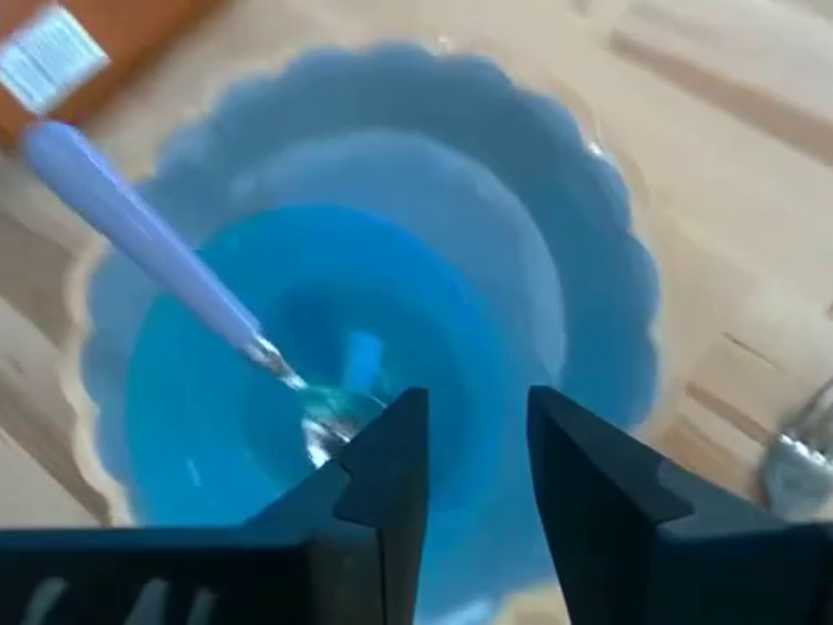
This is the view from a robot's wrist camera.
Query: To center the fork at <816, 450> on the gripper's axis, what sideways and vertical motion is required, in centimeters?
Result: 12.3 centimeters right / 5.7 centimeters down
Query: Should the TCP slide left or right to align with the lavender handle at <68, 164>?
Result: left
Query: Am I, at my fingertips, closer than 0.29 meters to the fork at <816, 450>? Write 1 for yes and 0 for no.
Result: 1
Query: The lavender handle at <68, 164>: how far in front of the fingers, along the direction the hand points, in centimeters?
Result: 7.3 centimeters
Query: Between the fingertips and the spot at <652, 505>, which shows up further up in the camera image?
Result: the fingertips
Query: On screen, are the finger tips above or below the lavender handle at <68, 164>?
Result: below
